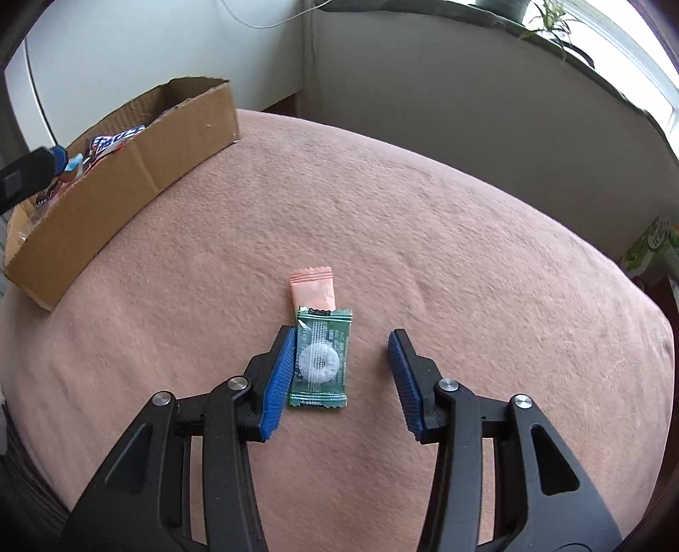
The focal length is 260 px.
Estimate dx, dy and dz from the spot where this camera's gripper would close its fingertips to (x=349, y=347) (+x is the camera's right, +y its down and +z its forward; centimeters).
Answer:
(0.3, 0.2, -0.6)

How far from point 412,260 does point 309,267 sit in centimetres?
6.1

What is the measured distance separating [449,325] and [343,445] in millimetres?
82

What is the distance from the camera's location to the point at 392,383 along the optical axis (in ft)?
0.38

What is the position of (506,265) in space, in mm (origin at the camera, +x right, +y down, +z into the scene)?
(113, -2, 153)

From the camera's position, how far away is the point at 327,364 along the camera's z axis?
0.11 m

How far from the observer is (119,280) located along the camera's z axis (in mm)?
134

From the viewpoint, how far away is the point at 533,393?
0.352 ft

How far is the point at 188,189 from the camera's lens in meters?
0.18

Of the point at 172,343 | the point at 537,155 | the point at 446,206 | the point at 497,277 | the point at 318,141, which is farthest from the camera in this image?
the point at 537,155

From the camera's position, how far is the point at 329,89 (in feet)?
1.96

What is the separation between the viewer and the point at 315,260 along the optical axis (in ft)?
0.49

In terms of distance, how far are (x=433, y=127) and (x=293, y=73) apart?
0.40m

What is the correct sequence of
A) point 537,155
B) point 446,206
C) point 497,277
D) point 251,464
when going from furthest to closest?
point 537,155 → point 446,206 → point 497,277 → point 251,464

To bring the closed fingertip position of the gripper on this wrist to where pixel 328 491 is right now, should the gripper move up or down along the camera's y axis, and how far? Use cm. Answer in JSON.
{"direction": "down", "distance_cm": 6.2}

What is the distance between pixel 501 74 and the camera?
361 millimetres

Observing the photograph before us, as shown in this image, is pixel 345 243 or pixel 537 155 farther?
pixel 537 155

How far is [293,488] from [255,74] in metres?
0.67

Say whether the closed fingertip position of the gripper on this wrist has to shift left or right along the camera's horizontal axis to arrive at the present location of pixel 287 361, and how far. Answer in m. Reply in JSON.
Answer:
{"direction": "left", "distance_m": 0.023}

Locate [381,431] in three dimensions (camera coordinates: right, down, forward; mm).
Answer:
(18, 74, 101)

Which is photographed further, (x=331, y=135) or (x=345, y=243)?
(x=331, y=135)

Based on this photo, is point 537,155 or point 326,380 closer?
point 326,380

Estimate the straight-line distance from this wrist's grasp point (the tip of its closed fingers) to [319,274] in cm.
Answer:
3.6

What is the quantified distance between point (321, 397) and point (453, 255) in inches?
4.51

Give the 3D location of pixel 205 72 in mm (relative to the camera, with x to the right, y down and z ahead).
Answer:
(-255, -368, 338)

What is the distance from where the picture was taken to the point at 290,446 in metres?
0.10

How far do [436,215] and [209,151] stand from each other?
0.659ft
